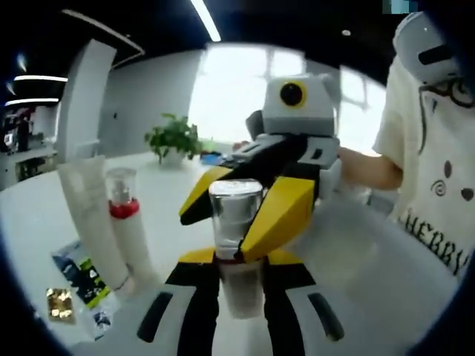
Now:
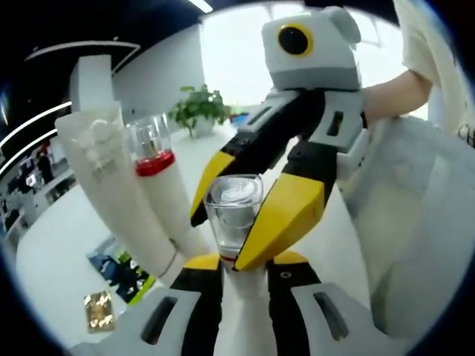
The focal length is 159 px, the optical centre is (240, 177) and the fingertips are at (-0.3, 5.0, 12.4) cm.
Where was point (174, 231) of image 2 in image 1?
[130, 259]
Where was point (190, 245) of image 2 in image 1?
[141, 271]
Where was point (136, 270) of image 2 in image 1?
[95, 279]
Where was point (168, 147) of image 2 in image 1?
[135, 198]
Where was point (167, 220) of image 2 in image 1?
[126, 251]
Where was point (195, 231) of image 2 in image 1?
[147, 261]
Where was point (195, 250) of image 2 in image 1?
[145, 276]
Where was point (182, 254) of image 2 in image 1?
[133, 277]
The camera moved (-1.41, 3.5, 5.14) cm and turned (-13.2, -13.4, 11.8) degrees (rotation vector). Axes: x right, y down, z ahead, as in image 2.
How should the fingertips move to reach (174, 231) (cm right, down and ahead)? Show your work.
Same point in image 1: (130, 259)
Lens distortion: too large to triangulate
Depth by eye ≈ 14.4 cm
Right of the camera ≈ -6.8 cm
Down from the camera ≈ 5.5 cm
Offset = (right, down, depth) - fingertips = (-6.8, 5.5, 14.4) - (-0.3, 5.0, 12.4) = (-6.5, 0.5, 2.0) cm
Is that point where the fingertips would close? no
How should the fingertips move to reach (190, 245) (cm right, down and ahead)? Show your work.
Same point in image 1: (141, 271)
Lens distortion: too large to triangulate
Depth by eye ≈ 16.2 cm
Right of the camera ≈ -5.8 cm
Down from the camera ≈ 7.8 cm
Offset = (right, down, depth) - fingertips = (-5.8, 7.8, 16.2) - (-0.3, 5.0, 12.4) = (-5.5, 2.8, 3.8) cm
Is that point where the fingertips would close? no
